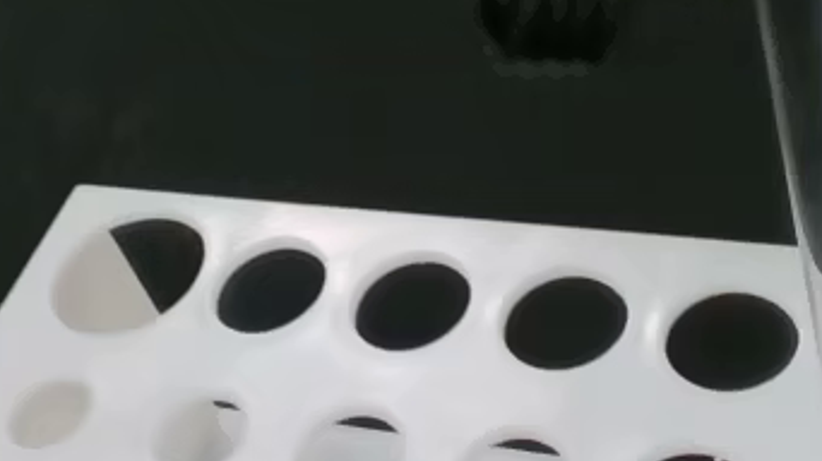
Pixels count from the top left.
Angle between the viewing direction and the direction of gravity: 44°
